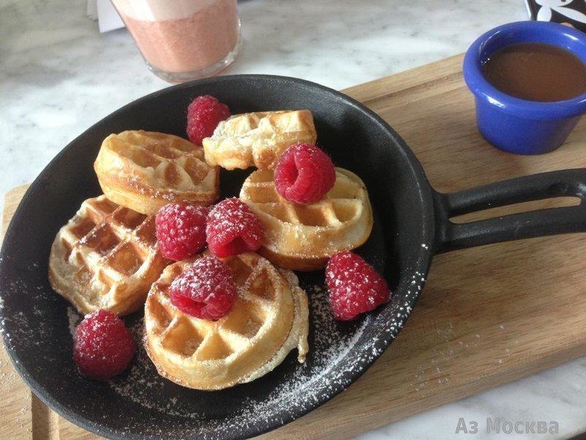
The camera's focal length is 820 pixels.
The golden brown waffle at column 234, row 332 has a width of 2.3 inches.
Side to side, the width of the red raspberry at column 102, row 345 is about 0.9 inches.
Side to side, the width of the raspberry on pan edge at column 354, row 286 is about 0.9 inches.
